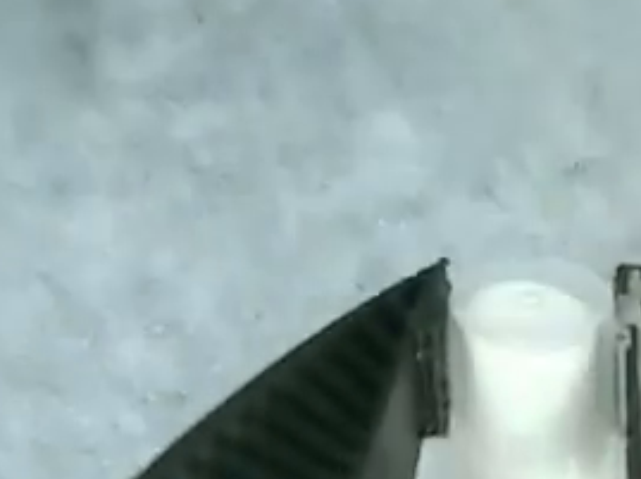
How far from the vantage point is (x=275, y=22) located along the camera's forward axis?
15.0 centimetres

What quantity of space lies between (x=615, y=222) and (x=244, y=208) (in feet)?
0.193

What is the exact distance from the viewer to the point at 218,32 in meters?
0.152

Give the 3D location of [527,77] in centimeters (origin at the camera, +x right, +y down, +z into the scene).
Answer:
(2.9, -2.3, 15.0)

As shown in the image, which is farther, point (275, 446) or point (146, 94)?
point (146, 94)

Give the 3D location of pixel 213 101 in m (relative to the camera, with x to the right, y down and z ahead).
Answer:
(-0.016, -0.020, 0.160)

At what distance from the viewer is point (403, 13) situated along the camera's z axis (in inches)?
5.75

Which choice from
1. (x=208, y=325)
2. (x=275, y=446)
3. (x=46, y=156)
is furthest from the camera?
(x=208, y=325)

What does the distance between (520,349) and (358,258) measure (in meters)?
0.063

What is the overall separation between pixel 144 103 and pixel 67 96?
1.1 cm

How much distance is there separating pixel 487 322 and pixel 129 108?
2.71 inches

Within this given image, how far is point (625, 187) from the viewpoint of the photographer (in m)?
0.161

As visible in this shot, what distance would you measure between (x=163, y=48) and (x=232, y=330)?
2.20 inches

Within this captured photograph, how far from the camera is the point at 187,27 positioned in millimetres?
152

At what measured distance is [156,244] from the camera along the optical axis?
0.180 m

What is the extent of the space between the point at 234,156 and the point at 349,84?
22 millimetres

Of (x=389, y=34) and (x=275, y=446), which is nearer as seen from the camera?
(x=275, y=446)

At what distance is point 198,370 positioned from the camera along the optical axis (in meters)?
0.199

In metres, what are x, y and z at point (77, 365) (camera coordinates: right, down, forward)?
(-0.042, 0.022, 0.202)

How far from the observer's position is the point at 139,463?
0.714ft

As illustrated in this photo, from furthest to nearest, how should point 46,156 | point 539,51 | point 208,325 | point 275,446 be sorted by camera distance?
1. point 208,325
2. point 46,156
3. point 539,51
4. point 275,446

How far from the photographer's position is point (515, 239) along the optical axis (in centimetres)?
17.1

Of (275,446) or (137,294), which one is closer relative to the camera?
(275,446)
